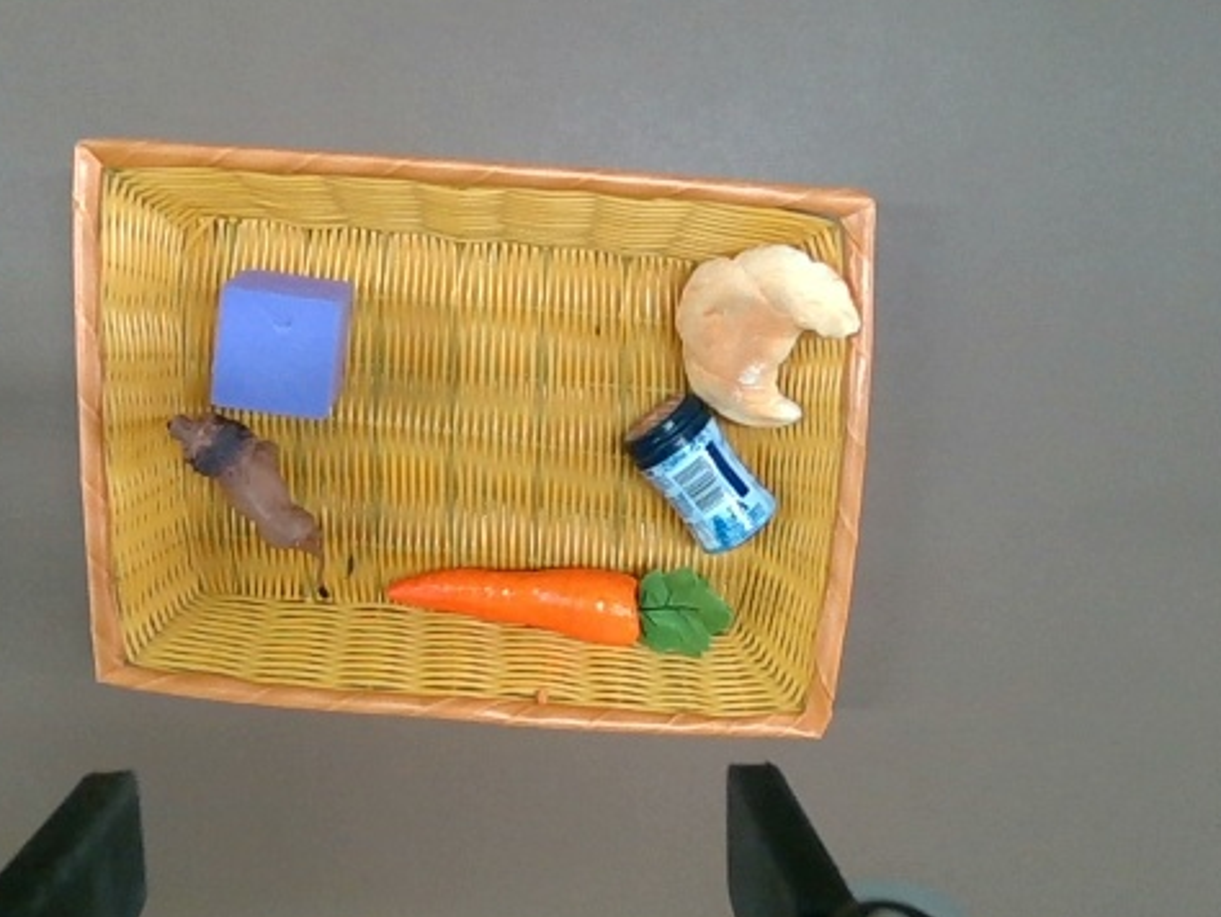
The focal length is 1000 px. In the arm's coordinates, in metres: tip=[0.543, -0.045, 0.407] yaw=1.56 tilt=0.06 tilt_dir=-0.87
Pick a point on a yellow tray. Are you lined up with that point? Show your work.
Yellow tray: at (475, 686)
Going straight down, the gripper lands at: (509, 413)
Error right in the image ~ -0.018 m
Error up in the image ~ -0.141 m
Image right, in the arm's axes = (cos(yaw), sin(yaw)) = (cos(1.56), sin(1.56)) = (0.011, 1.000)
Image up, in the arm's axes = (-sin(yaw), cos(yaw)) = (-1.000, 0.011)
Move = error right * image right + error up * image up = -0.018 * (0.011, 1.000) + (-0.141) * (-1.000, 0.011) = (0.141, -0.020) m
Target = tip + move = (0.543, -0.045) + (0.141, -0.020) = (0.684, -0.065) m
Length of the move = sqrt(0.141**2 + (-0.020)**2) = 0.142 m
Lined up (within 0.02 m)? 0.142 >= 0.02, so no
